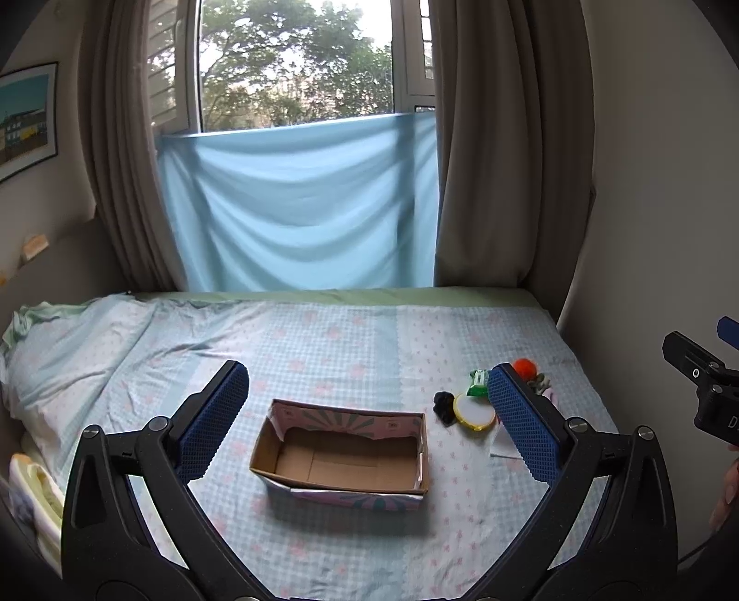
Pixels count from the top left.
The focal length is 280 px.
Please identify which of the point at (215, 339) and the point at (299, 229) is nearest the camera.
The point at (215, 339) sits closer.
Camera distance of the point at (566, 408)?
Approximately 54.6 centimeters.
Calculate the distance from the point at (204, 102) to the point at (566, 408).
I'd say 169.5 centimeters.
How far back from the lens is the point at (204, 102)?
The point at (204, 102) sits about 91.0 centimeters away.
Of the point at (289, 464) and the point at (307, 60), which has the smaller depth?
Going with the point at (289, 464).
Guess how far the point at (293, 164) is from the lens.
104.3 centimeters from the camera.
